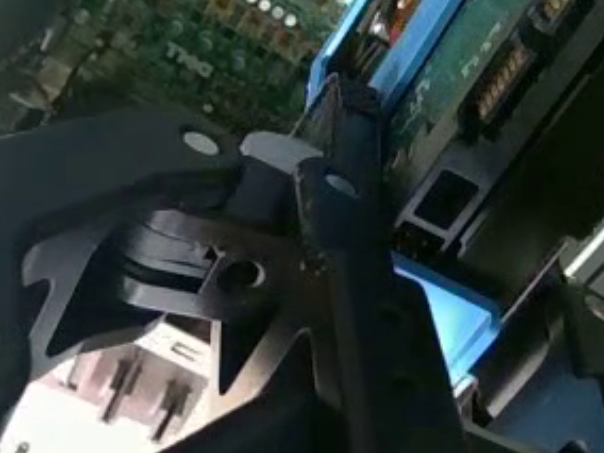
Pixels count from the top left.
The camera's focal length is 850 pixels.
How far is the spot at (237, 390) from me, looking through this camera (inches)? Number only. 4.1
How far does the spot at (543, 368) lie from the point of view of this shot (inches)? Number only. 4.6
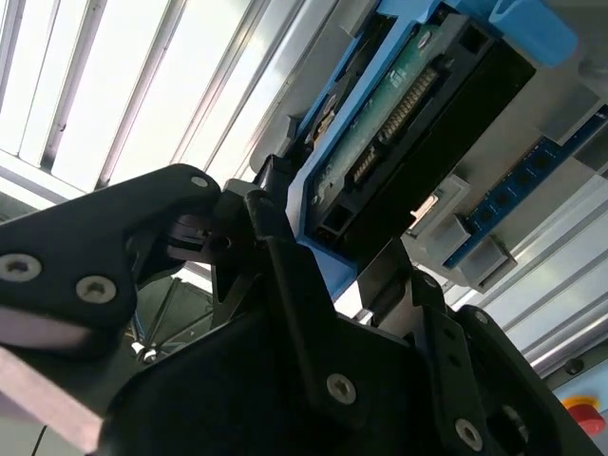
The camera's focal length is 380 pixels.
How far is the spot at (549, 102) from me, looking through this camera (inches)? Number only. 9.1
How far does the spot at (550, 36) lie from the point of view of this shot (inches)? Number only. 3.0
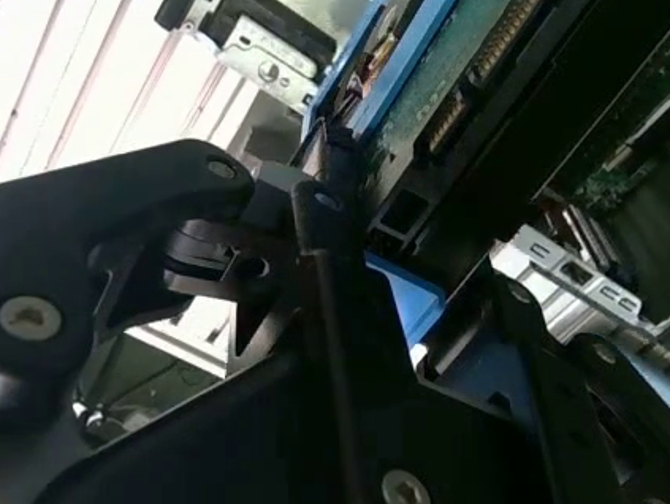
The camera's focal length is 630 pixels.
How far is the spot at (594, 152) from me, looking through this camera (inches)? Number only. 16.4
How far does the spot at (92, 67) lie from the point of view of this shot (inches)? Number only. 18.8
